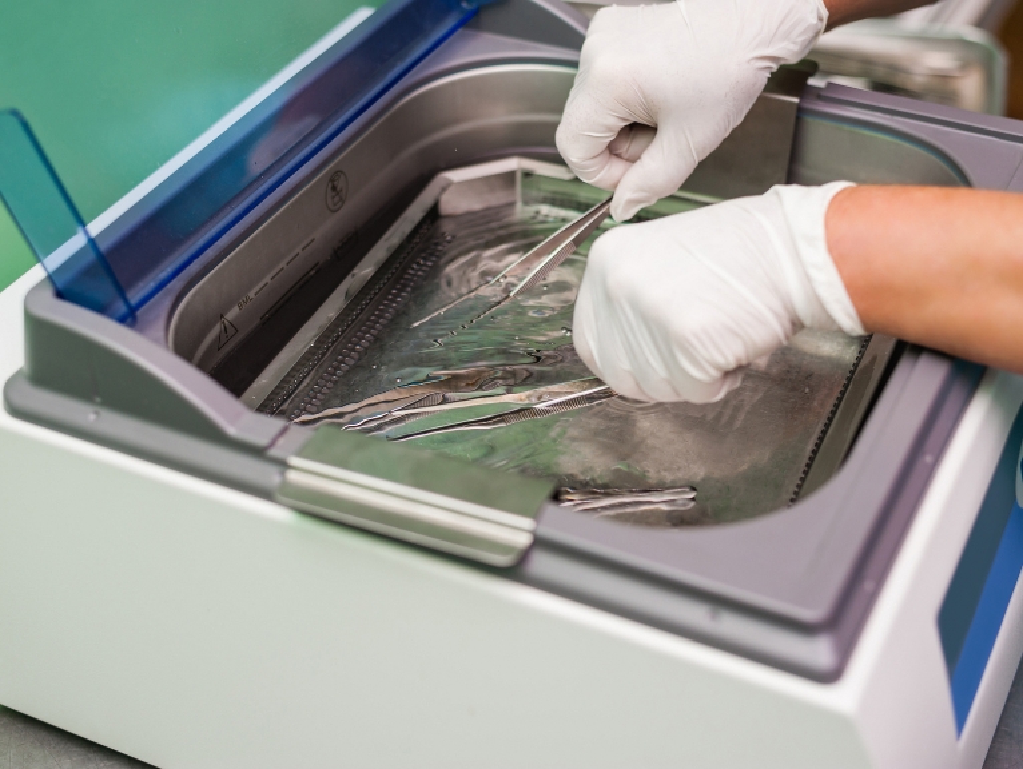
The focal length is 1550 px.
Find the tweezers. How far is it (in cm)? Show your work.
Position in the image: (472, 401)
Opposite edges: (343, 427), (600, 382)
Apparent size = √((600 − 343)² + (427 − 382)²) = 261 px
True size ≈ 13.4 cm
Distance = focal length × true size ÷ apparent size = 1550 × 13.4 ÷ 261 = 79.6 cm
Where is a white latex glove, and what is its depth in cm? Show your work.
Position in the image: (709, 294)
Opposite edges: (576, 347), (827, 246)
Apparent size = √((827 − 576)² + (347 − 246)²) = 271 px
True size ≈ 12.1 cm
Distance = focal length × true size ÷ apparent size = 1550 × 12.1 ÷ 271 = 69.2 cm
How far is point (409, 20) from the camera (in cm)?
88.7
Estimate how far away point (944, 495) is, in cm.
65.6
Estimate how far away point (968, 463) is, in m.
0.674
